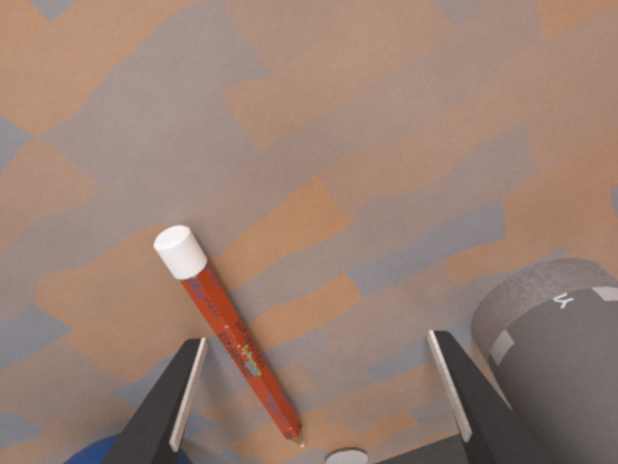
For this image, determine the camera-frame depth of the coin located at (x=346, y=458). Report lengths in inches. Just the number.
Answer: 7.7
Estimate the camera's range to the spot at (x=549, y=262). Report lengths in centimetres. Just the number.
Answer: 12.4
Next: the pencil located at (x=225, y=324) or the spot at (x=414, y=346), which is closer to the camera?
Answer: pencil located at (x=225, y=324)
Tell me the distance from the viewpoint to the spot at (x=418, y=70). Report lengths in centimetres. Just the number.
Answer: 8.6
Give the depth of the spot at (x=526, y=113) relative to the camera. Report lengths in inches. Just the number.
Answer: 3.7
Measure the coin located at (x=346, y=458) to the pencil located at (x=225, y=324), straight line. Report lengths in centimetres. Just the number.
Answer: 13.0
